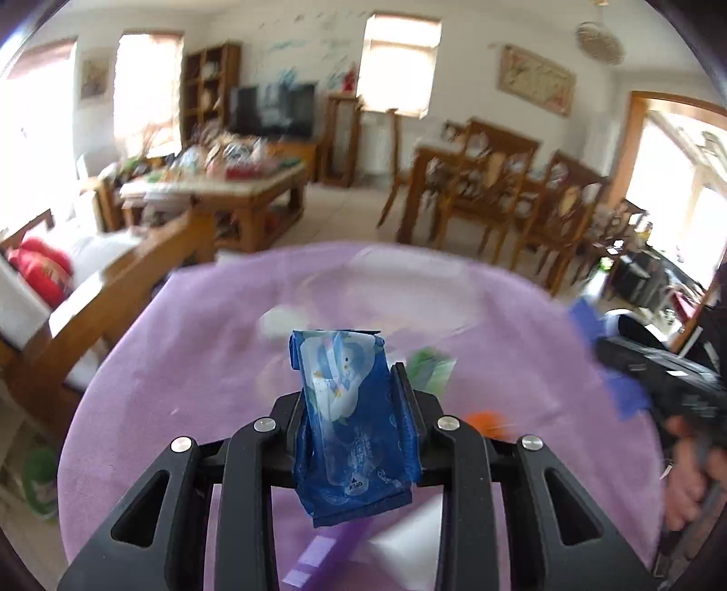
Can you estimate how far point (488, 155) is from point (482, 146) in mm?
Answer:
Roughly 187 millimetres.
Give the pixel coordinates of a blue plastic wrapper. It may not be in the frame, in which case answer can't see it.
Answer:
(350, 408)
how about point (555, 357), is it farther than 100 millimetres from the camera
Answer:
Yes.
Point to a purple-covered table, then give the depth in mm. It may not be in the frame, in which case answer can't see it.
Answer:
(191, 363), 210 millimetres
